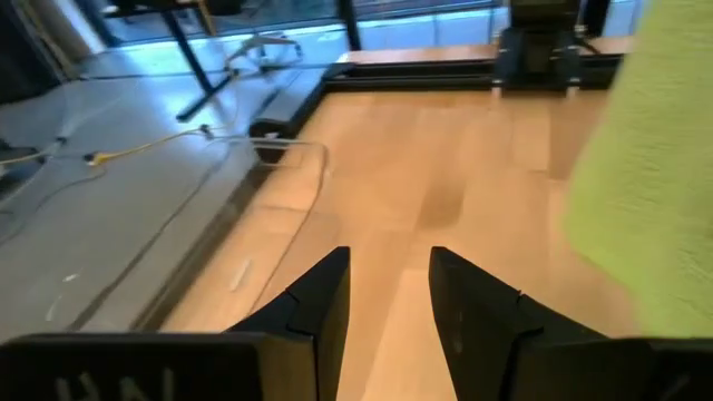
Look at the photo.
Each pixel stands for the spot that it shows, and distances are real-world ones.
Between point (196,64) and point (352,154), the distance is 299 cm.
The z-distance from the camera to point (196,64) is 298 cm.
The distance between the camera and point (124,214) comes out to 209 cm.
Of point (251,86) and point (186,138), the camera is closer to point (186,138).
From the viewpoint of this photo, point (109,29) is 414 cm away.
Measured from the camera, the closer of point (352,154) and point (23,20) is point (352,154).
